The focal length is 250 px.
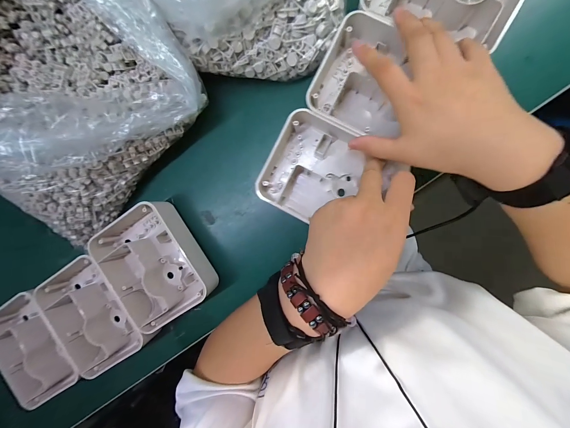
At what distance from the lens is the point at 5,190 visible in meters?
0.24

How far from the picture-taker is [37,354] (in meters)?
0.32

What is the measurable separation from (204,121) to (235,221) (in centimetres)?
12.5

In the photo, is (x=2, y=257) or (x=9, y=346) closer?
(x=9, y=346)

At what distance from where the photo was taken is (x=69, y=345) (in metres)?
0.29

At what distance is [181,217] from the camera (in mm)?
306

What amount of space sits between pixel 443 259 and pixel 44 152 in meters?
0.55

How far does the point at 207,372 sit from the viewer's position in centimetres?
27.0

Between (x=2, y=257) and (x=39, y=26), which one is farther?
(x=2, y=257)

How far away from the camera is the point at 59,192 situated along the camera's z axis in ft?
0.84

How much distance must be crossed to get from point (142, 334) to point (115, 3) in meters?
0.31

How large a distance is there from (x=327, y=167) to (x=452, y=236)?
295mm

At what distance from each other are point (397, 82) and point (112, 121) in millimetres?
242

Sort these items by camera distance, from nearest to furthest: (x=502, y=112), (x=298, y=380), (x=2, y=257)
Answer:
(x=502, y=112) → (x=298, y=380) → (x=2, y=257)

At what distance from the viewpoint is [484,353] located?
17.7cm

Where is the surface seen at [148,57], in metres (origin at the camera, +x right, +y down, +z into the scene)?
(-0.117, -0.134, 0.216)

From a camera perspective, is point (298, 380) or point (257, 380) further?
point (257, 380)

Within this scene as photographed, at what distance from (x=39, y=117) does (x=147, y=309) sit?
8.68 inches

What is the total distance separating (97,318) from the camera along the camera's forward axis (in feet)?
1.00

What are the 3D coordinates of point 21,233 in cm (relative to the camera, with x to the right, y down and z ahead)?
(-51.9, 3.8, 49.7)

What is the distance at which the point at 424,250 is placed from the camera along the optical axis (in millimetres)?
455

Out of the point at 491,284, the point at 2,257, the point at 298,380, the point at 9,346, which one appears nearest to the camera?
the point at 298,380

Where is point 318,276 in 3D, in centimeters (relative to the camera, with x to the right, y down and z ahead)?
(2.5, 4.6, 18.4)
